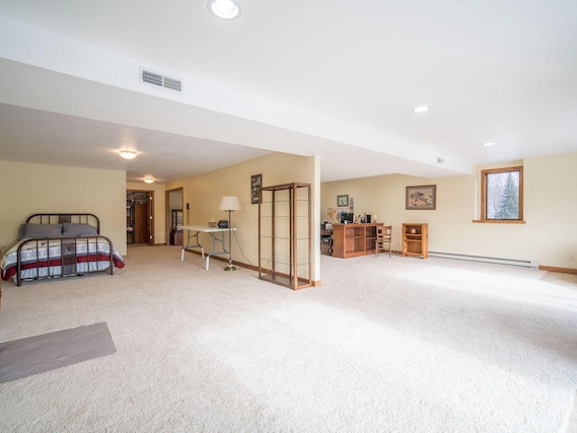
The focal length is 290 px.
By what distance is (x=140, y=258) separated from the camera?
7509 millimetres

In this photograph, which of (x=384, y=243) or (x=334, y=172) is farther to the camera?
(x=384, y=243)

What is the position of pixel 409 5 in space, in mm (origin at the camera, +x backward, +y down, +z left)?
(-1615, -1192, -683)

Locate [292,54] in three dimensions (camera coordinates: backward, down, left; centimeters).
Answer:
(-210, -119, -3)

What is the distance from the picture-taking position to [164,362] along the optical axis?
2207 millimetres

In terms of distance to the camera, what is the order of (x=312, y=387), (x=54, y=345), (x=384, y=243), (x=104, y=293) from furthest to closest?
(x=384, y=243), (x=104, y=293), (x=54, y=345), (x=312, y=387)

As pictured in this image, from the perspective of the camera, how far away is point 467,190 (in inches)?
273

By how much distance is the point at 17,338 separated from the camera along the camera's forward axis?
2.64 meters

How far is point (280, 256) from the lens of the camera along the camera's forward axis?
17.5ft

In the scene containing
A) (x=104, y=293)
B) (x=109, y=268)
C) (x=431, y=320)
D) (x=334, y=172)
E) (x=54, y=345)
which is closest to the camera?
(x=54, y=345)

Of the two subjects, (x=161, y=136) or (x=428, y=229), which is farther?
(x=428, y=229)

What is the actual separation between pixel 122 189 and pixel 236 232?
11.7ft

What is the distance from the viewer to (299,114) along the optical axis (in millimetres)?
3226

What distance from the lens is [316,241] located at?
4.64 metres

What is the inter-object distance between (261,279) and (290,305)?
153cm

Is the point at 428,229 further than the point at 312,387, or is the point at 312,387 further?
the point at 428,229

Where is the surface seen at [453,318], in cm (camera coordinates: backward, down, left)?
(-313, 112, -182)

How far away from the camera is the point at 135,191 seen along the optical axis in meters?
10.1

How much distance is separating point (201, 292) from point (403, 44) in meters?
3.81

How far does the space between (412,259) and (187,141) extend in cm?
600

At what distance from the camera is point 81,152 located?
17.7ft

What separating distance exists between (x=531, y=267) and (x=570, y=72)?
16.6ft

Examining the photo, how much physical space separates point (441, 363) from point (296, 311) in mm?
1587
